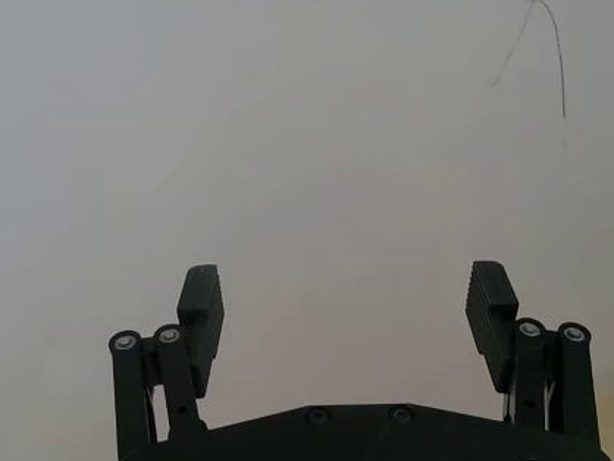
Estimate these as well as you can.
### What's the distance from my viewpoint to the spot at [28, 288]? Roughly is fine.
roughly 35 centimeters

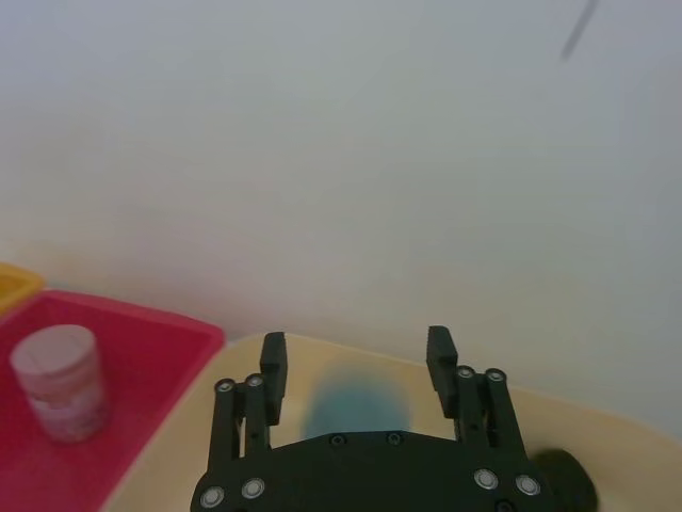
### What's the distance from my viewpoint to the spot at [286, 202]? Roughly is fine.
roughly 34 centimeters

